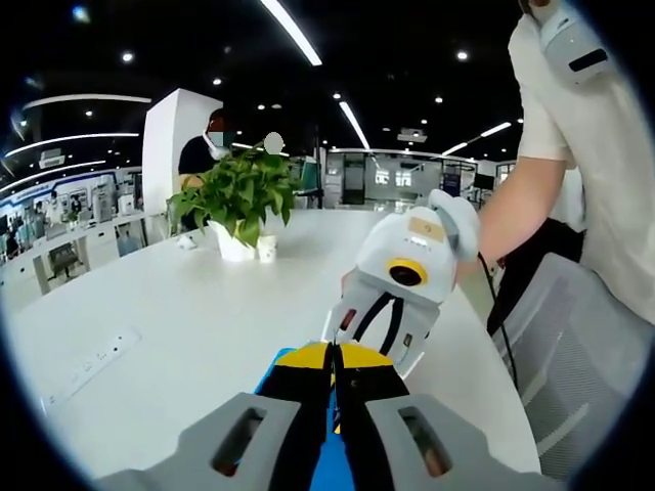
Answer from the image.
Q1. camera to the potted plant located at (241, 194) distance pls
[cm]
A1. ~45.1cm.

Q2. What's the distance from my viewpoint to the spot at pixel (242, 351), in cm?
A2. ~26.1cm.

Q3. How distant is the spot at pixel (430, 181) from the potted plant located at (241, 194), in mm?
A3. ~5217mm.

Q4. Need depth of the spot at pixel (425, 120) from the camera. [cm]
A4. ~377.1cm.

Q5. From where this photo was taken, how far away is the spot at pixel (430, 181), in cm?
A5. ~471.1cm.

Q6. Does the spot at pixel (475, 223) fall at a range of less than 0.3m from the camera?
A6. Yep.

